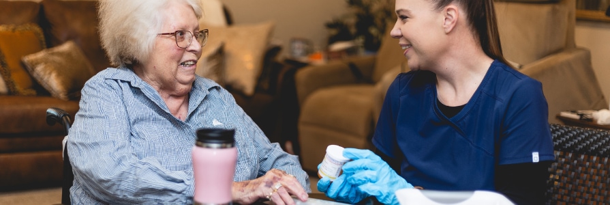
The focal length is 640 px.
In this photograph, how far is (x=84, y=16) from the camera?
12.6 feet

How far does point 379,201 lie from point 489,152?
0.92 ft

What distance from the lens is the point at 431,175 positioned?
1494 millimetres

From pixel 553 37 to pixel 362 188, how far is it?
5.50 ft

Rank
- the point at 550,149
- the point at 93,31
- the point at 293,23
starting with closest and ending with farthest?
the point at 550,149 → the point at 93,31 → the point at 293,23

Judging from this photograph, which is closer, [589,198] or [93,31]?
[589,198]

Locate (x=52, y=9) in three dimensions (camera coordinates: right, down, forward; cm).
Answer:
(-148, -54, 376)

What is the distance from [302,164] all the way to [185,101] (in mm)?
2342

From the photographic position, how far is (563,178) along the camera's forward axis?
1.45m

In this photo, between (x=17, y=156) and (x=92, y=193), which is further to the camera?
(x=17, y=156)

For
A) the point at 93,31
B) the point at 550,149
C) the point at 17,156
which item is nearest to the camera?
the point at 550,149

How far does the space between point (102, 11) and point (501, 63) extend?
103 cm

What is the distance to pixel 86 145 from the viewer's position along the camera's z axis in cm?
140

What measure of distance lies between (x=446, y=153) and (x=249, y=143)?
504 mm

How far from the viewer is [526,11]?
8.94ft

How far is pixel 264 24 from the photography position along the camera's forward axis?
4.01 m

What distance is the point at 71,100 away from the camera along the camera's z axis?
338 cm

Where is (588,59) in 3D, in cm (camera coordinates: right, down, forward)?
(117, -18, 264)

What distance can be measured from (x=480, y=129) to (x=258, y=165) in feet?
1.90

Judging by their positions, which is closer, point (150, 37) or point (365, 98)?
point (150, 37)

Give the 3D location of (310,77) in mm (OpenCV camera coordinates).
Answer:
(34, -154, 3980)

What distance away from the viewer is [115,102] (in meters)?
1.50

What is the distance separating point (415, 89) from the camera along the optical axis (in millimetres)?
1595
